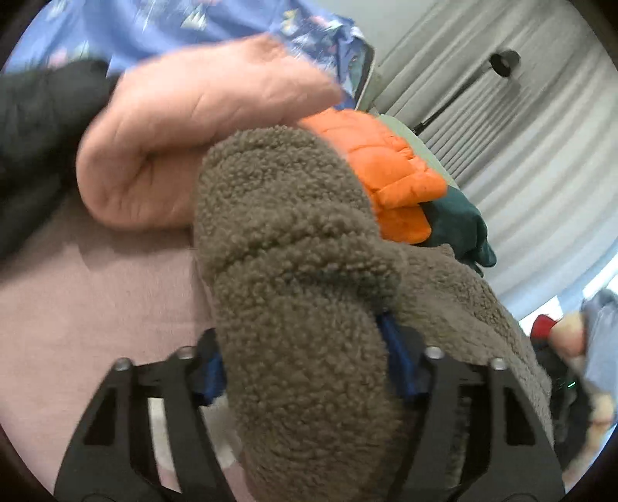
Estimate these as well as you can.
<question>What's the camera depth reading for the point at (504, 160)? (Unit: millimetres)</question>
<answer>Close to 752 millimetres.</answer>
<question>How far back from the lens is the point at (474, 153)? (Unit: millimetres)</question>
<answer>Approximately 826 millimetres.</answer>
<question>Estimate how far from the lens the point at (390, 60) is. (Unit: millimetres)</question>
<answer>Its depth is about 1053 millimetres.</answer>
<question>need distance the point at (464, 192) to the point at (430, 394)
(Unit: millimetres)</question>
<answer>The distance is about 1140 millimetres.</answer>
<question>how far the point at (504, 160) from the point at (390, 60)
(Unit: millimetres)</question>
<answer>About 886 millimetres apart.</answer>
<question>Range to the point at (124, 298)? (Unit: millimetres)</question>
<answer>98 millimetres.</answer>
